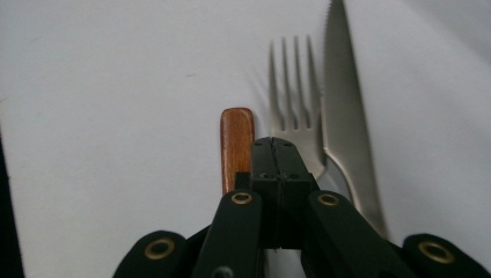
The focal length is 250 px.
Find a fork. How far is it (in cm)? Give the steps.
Position in the image: (295, 126)
Edges: (270, 109), (319, 106)
Span in the image = √((319 − 270)² + (109 − 106)²) = 49 px
True span ≈ 2.3 cm
Distance = focal length × true span ÷ span in the image = 250 × 2.3 ÷ 49 = 11.7 cm
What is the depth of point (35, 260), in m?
0.112
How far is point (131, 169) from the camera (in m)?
0.121
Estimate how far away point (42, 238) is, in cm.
11.5
